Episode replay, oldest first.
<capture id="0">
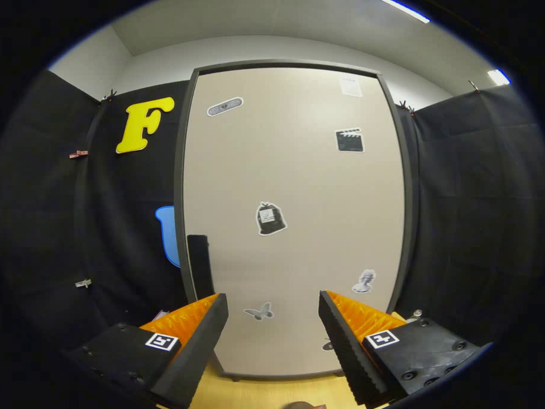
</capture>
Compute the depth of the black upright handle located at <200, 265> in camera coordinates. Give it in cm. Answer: 24.9
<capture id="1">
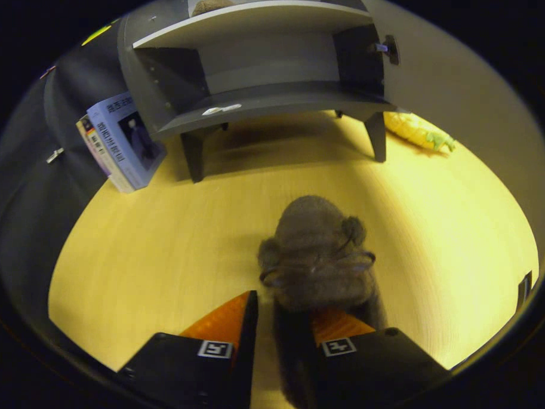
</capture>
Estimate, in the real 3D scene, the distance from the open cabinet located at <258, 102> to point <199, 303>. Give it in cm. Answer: 28.3
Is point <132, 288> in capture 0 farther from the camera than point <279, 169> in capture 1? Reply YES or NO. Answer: YES
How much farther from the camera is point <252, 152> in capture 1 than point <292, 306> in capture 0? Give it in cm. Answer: 10.7
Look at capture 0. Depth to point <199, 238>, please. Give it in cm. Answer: 25.1
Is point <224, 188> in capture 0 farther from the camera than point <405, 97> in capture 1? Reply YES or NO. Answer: YES
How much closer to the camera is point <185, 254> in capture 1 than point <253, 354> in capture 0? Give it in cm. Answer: 4.4
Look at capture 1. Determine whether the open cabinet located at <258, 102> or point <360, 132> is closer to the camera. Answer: open cabinet located at <258, 102>
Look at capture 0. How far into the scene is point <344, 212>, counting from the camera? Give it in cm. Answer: 25.6
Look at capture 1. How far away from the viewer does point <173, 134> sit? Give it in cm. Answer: 22.4
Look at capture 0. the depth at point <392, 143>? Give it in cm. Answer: 25.5
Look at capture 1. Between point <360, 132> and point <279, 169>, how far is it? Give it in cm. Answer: 22.0
